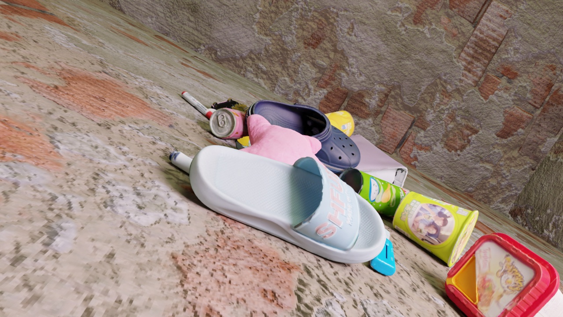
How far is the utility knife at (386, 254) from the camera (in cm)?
61.1
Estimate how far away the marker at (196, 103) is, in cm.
89.7
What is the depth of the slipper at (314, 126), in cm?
78.5
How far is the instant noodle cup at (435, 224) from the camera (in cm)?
75.1
